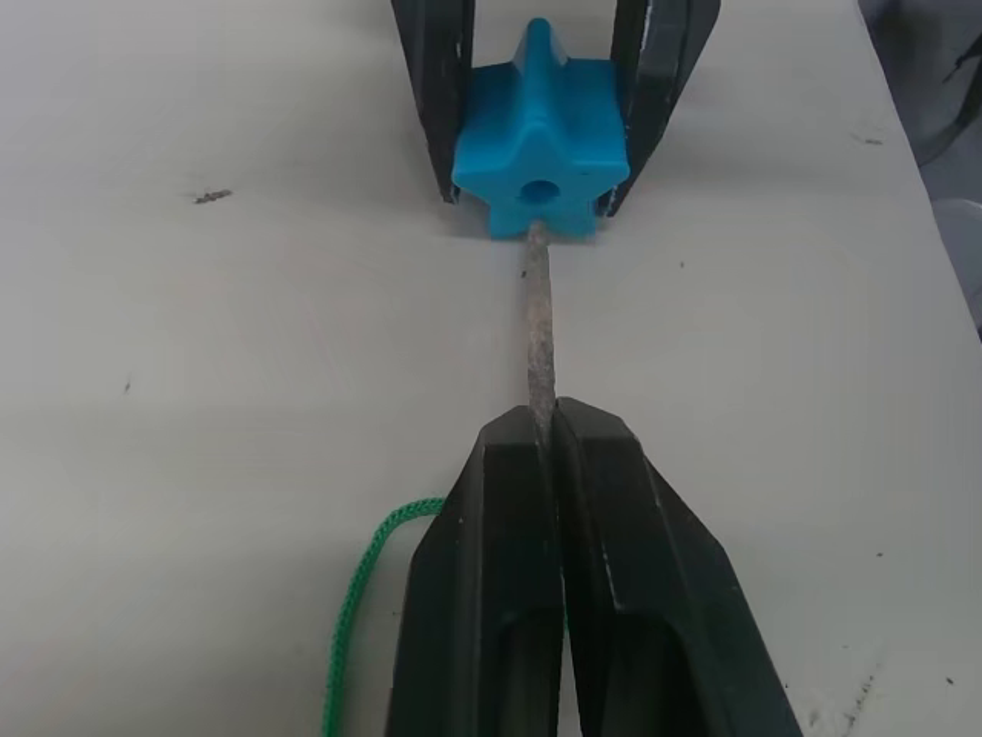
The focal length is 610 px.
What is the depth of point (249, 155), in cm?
13.9
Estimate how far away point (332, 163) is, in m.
0.139
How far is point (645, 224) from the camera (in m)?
0.135
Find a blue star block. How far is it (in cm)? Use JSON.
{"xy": [540, 142], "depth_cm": 10.6}
